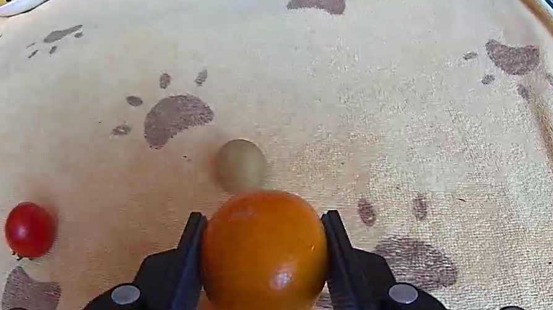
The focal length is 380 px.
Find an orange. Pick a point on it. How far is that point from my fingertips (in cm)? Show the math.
Where the fingertips would meet: at (266, 229), depth ≈ 12.9 cm
Orange: at (265, 254), depth ≈ 9.5 cm
Ahead = object depth − fingertip depth = 9.5 − 12.9 = -3.4 cm
Right of the fingertips ≈ -0.1 cm
Down from the fingertips ≈ -0.3 cm
Distance = √(ahead² + right² + down²) = √((-3.4)² + (-0.1)² + (-0.3)²) = 3.4 cm
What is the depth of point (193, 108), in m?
0.234
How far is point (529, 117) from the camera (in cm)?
19.1
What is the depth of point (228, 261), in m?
0.096
